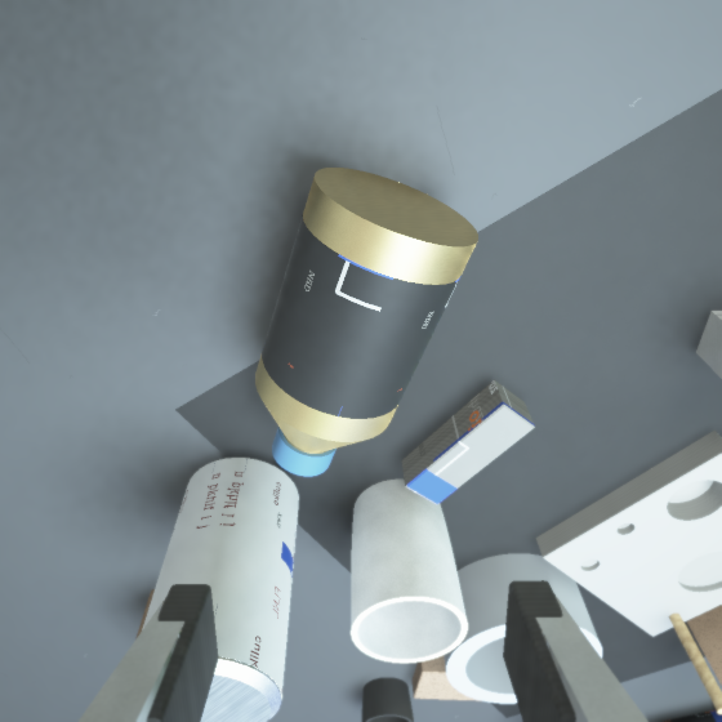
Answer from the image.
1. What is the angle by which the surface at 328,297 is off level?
32°
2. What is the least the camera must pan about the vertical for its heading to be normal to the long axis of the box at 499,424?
51°
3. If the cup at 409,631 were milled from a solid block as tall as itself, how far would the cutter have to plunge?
7.1 cm
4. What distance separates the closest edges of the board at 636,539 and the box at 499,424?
9.3 cm
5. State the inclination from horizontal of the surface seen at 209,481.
90°
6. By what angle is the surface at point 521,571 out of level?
90°
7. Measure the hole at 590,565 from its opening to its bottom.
0.3 cm
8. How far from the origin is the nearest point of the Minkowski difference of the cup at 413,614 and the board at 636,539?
6.9 cm
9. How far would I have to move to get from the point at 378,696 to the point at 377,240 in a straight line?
40.7 cm
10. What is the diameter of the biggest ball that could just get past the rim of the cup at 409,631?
5.3 cm
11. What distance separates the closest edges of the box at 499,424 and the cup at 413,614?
0.6 cm
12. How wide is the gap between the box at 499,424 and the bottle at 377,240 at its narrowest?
4.9 cm
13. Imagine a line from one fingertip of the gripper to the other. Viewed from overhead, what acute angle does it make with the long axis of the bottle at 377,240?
71°
